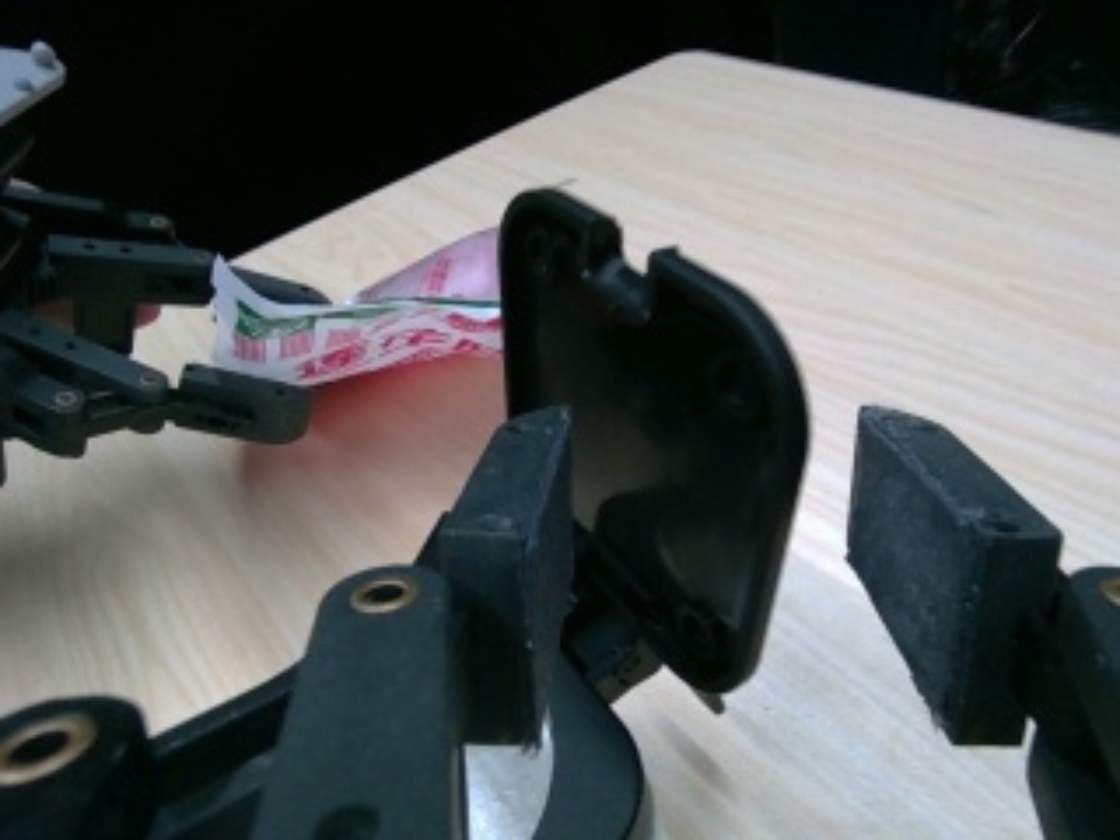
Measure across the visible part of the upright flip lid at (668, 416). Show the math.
Real size: about 7.4 cm
Edge pixels: (546, 189), (772, 608)
Size in pixels = sqrt((772 - 546)^2 + (608 - 189)^2) = 476 px
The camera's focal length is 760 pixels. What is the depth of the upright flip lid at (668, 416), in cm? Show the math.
Depth = focal length * real size / size in pixels = 760 * 7.4 / 476 = 11.8 cm
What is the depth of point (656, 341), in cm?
10.9
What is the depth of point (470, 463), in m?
0.31
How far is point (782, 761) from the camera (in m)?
0.21
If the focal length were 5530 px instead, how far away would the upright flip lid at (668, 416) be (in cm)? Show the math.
Depth = focal length * real size / size in pixels = 5530 * 7.4 / 476 = 86.0 cm
